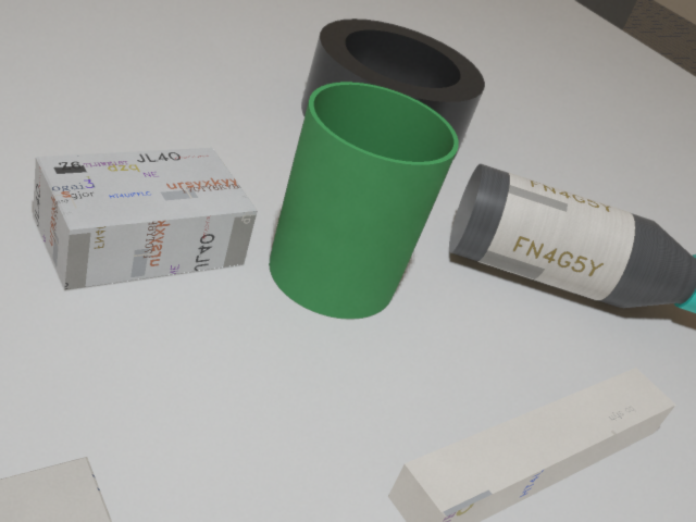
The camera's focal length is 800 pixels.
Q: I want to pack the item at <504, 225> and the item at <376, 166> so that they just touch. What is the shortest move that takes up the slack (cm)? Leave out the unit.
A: 3.4
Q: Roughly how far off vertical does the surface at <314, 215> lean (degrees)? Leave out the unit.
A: 1
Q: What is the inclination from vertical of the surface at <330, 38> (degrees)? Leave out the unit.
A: 90
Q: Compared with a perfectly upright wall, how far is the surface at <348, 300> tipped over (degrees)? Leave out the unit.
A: 2
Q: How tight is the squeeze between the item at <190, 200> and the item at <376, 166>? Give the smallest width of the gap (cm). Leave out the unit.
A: 1.1
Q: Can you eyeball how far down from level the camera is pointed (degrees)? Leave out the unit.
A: 36
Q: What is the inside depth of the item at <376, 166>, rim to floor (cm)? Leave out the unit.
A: 7.8
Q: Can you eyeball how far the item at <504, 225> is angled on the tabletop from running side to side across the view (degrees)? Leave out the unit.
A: 9
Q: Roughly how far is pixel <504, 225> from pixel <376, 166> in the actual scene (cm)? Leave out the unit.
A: 11.0
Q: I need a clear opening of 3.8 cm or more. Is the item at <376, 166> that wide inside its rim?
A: yes
